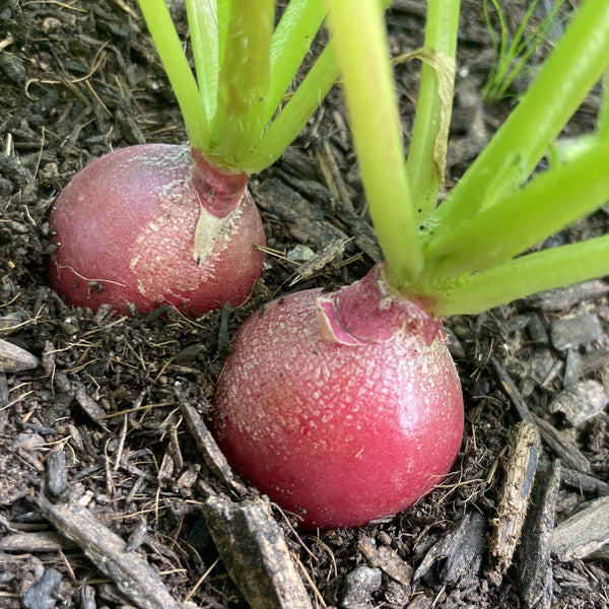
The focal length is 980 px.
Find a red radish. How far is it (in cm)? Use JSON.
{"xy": [341, 402], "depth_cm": 13.4}
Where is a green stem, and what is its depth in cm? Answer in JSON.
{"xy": [294, 113], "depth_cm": 13.9}
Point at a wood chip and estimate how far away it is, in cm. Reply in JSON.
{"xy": [513, 498], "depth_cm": 15.0}
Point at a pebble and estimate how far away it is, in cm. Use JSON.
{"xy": [580, 402], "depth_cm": 17.2}
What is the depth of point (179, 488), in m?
0.137
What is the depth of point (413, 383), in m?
0.136
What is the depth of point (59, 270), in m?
0.152
